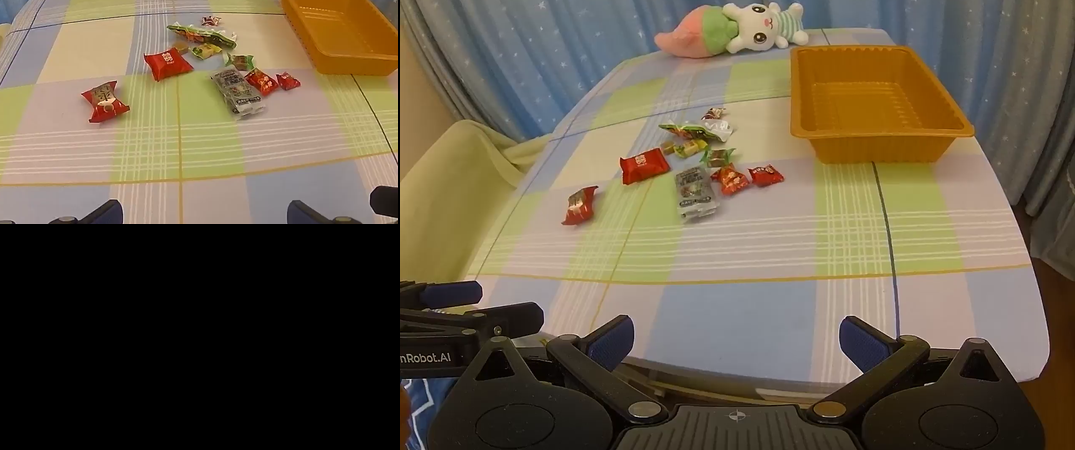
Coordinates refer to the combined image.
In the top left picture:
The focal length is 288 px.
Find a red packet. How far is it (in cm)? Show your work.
Pixel: (168, 65)
Opposite edges: (165, 51), (172, 76)
Size in the image = sqrt((172 - 165)^2 + (76 - 51)^2) = 26 px
Actual size: about 3.7 cm
Distance = focal length * actual size / size in the image = 288 * 3.7 / 26 = 41.0 cm
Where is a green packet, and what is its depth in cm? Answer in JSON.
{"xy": [203, 35], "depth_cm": 43.5}
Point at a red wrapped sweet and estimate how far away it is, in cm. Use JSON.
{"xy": [105, 100], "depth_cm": 33.2}
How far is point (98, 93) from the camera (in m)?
0.336
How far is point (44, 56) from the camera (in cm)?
42.4
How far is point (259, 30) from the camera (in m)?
0.494
